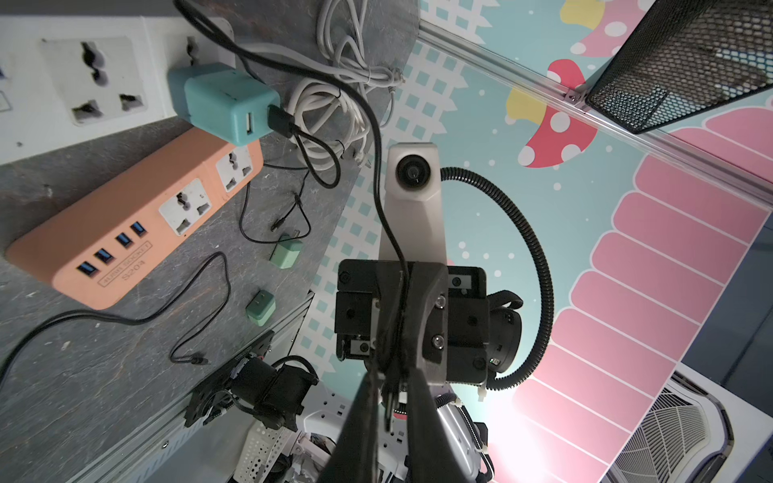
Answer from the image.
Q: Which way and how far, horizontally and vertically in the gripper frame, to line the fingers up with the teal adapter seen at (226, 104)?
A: 0.09 m left, 0.08 m up
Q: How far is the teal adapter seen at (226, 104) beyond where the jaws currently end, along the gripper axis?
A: 0.10 m
